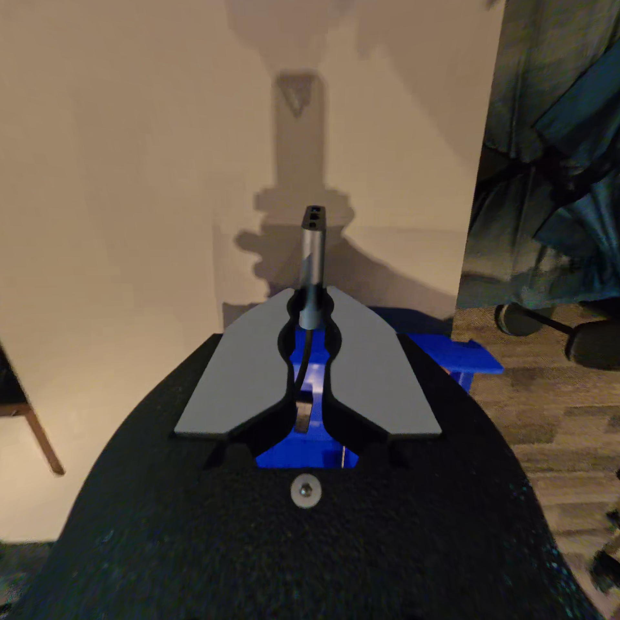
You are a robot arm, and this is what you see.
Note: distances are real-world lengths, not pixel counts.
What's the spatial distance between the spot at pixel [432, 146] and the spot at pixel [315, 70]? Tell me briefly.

Around 13.6 cm, point to point.

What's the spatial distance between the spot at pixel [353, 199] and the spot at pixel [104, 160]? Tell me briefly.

Around 26.1 cm, point to point.

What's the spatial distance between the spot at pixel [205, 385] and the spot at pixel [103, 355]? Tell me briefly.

Around 36.4 cm, point to point.

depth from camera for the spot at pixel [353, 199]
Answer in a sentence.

The spot at pixel [353, 199] sits about 28.3 cm away.

